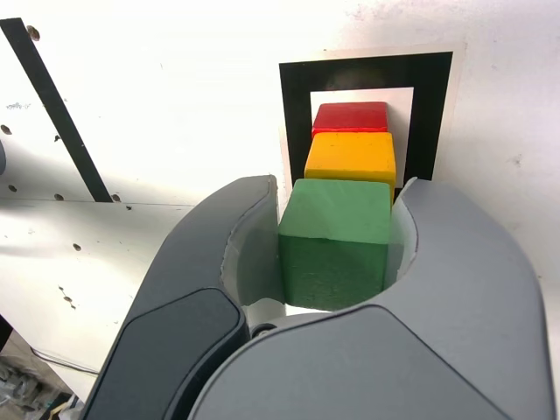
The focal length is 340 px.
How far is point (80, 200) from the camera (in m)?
0.319
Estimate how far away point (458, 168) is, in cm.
22.2
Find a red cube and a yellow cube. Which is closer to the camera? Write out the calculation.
Red cube: at (348, 117), depth ~ 19.3 cm
Yellow cube: at (353, 157), depth ~ 16.0 cm
Compare the depths: 16.0 < 19.3
Answer: yellow cube
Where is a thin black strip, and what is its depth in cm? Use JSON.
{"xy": [14, 30], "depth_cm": 23.1}
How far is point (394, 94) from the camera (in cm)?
20.3
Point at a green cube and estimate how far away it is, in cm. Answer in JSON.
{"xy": [335, 225], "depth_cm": 11.8}
